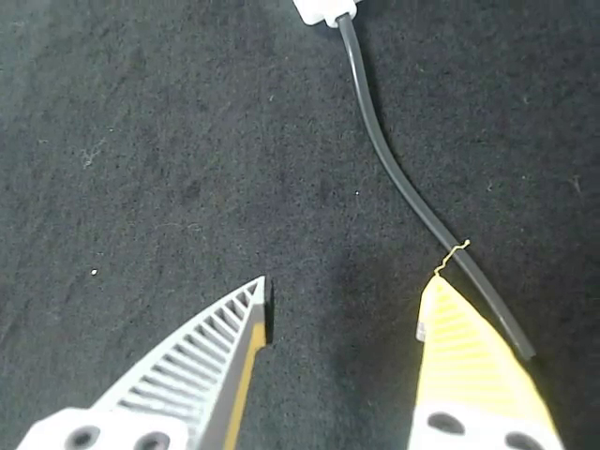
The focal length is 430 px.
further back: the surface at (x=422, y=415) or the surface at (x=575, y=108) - the surface at (x=575, y=108)
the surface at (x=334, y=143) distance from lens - 163 millimetres
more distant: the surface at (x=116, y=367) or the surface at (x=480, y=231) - the surface at (x=116, y=367)
